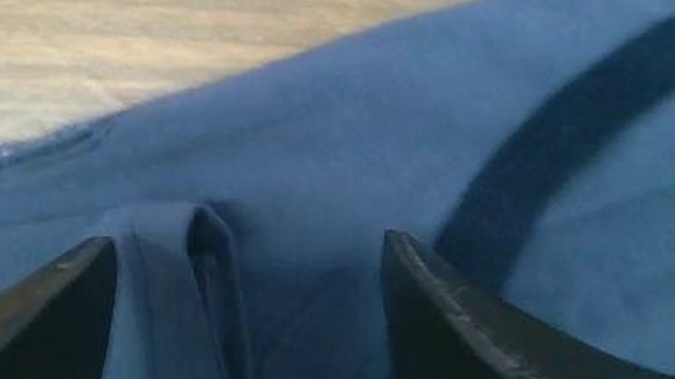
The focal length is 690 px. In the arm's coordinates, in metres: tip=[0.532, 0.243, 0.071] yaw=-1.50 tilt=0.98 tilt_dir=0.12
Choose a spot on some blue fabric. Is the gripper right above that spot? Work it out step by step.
Blue fabric: pixel (246, 193)
Where the gripper would land: (256, 249)
Error right in the picture ≈ -0.002 m
Error up in the picture ≈ 0.013 m
Picture right, in the arm's axes = (cos(yaw), sin(yaw)) = (cos(-1.50), sin(-1.50)) = (0.071, -0.997)
Picture up, in the arm's axes = (-sin(yaw), cos(yaw)) = (0.997, 0.071)
Move = error right × picture right + error up × picture up = -0.002 × (0.071, -0.997) + 0.013 × (0.997, 0.071) = (0.013, 0.003) m
New position = tip + move = (0.532, 0.243) + (0.013, 0.003) = (0.545, 0.246) m
Length of the move = √(0.013² + 0.003²) = 0.013 m
Lined up (within 0.02 m)? 0.013 < 0.02, so yes
